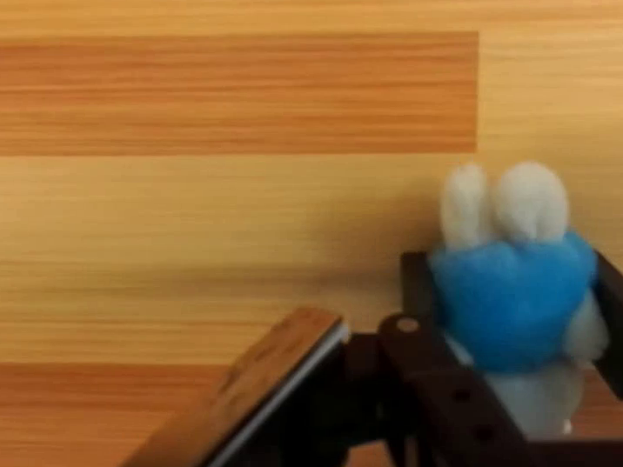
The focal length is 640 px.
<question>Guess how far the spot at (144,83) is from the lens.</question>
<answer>Estimated at 7.0 in.</answer>
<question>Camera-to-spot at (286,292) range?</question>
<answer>Maybe 7.2 in.</answer>
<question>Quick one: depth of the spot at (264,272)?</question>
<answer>It's 7.2 in away.</answer>
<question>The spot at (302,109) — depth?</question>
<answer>Approximately 6.7 in.</answer>
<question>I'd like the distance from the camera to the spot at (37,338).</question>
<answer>It's 8.0 in away.</answer>
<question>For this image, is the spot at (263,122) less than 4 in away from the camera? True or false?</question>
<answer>False.</answer>
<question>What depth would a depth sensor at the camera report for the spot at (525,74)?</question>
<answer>That's 6.2 in.</answer>
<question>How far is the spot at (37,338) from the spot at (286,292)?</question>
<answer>Best guess: 3.0 in.</answer>
